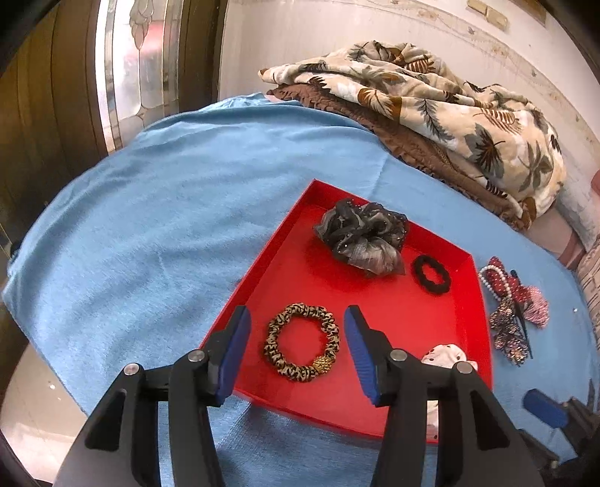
Please give distance of the leopard-print scrunchie near (329,329) from the white printed scrunchie near (446,356). I need it in mm. Just the number.
105
the leopard-print scrunchie near (329,329) further from lens than the grey-black ruffled scrunchie near (362,236)
Reply YES or NO.
NO
What's the distance from my viewpoint to the point at (345,163) (mm)? Just the number.
410
What's the z-distance of the white printed scrunchie near (446,356) from the camera (mm)? Just the number.
148
I'd like the distance from the camera to the red tray near (394,318). I need it in mm. Just the number.
198
